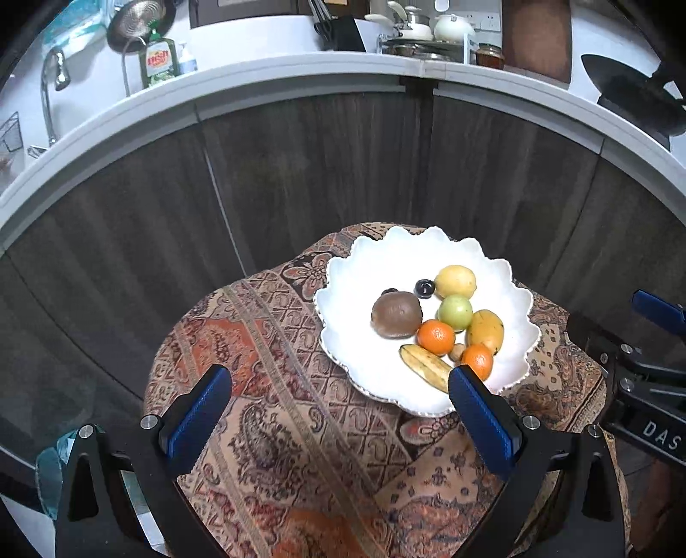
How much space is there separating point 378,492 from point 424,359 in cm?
15.7

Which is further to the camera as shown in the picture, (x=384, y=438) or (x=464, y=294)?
(x=464, y=294)

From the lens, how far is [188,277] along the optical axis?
0.41 meters

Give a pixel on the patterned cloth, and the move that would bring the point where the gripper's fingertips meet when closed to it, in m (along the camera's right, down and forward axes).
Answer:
[273,386], offset (-0.079, 0.080, 0.166)

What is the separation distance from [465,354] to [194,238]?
42.7cm

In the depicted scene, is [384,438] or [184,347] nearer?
[384,438]

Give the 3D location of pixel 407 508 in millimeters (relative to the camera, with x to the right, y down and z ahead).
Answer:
(68, 218, 191)

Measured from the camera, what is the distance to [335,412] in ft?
0.90

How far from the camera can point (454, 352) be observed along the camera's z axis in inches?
11.50

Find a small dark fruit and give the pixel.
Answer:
[389,290]

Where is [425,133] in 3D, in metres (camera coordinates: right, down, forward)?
(0.189, -0.346, 0.484)

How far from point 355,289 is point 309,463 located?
0.23 m

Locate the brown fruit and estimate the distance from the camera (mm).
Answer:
[395,314], 308 mm

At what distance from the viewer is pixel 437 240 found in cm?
38.4

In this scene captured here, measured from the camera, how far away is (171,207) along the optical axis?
1.071 feet

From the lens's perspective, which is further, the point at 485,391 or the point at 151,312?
the point at 151,312

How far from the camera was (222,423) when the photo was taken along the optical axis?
260 millimetres

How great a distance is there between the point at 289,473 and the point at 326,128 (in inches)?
19.70

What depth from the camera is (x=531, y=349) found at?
24.3 cm

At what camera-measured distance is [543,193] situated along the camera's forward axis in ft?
1.07
